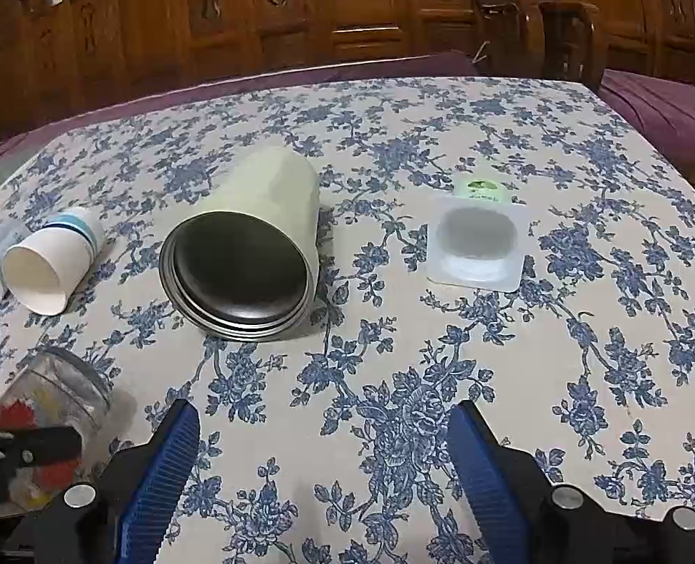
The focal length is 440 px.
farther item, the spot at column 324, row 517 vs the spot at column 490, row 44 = The spot at column 490, row 44
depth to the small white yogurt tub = 27 centimetres
